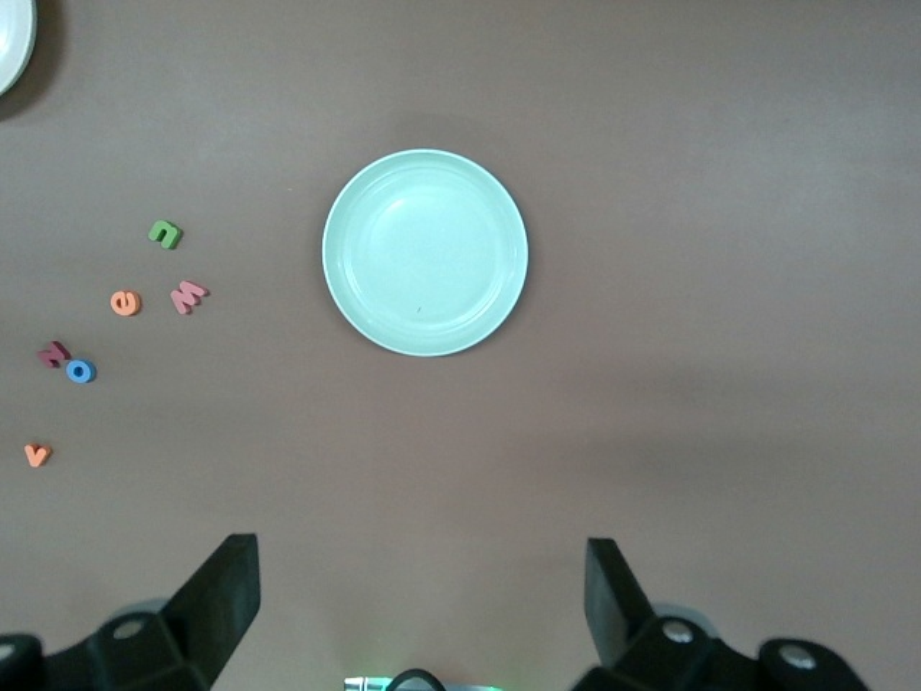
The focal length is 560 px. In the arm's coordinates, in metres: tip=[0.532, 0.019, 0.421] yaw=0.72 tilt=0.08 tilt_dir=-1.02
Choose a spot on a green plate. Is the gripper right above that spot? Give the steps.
Green plate: at (425, 252)
Going straight down, the gripper lands at: (454, 329)
Error right in the image ≈ -0.029 m
Error up in the image ≈ 0.078 m
Image right, in the arm's axes = (cos(yaw), sin(yaw)) = (cos(0.72), sin(0.72)) = (0.752, 0.659)
Image up, in the arm's axes = (-sin(yaw), cos(yaw)) = (-0.659, 0.752)
Move = error right × image right + error up × image up = -0.029 × (0.752, 0.659) + 0.078 × (-0.659, 0.752) = (-0.073, 0.040) m
Goal = tip + move = (0.532, 0.019) + (-0.073, 0.040) = (0.459, 0.059) m
Distance to move = √((-0.073)² + 0.040²) = 0.083 m
Lined up (within 0.02 m)? 0.083 ≥ 0.02, so no
